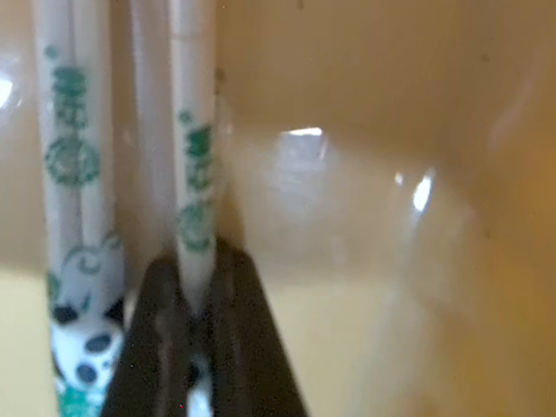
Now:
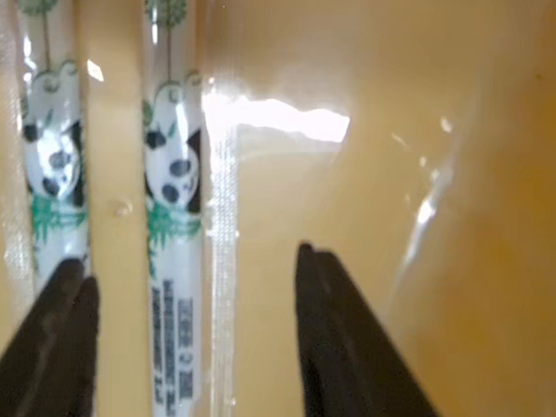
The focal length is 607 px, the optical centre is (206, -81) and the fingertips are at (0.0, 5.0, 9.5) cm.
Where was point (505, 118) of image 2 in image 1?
[446, 278]
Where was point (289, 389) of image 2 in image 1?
out of view
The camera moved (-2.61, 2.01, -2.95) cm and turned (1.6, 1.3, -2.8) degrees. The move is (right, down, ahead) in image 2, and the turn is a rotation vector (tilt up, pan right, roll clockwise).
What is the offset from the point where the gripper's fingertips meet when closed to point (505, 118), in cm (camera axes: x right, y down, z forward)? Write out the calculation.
Same point in image 1: (446, 278)
Lens distortion: small
With the camera's turn undone = (446, 278) rotated by (-1.6, -1.3, 2.8) degrees = (416, 309)
Parallax in y = 309 − 118 = 191 px
Pixels from centre = 309 − (-81) = 390 px
Depth = (focal length × move down − pixels from centre × move ahead) / parallax = (607 × 2.01 − 390 × (-2.95)) / 191 = (1220.07 − (-1150.5)) / 191 = 2370.57 / 191 = 12.4 cm
Right of the camera ≈ 6.1 cm
Down from the camera ≈ 3.8 cm
From the fingertips = (right, down, depth) − fingertips = (6.1, 3.8, 12.4) − (0.0, 5.0, 9.5) = (6.1, -1.2, 2.9) cm
Would the fingertips close on that exact spot? no
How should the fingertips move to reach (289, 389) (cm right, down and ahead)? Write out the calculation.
Same point in image 1: out of view, so can't triangulate
Depth ≈ 14.3 cm
Right of the camera ≈ 2.0 cm
Down from the camera ≈ 10.4 cm
From the fingertips = (right, down, depth) − fingertips = (2.0, 10.4, 14.3) − (0.0, 5.0, 9.5) = (2.0, 5.4, 4.8) cm
Would the fingertips close on that exact spot? no
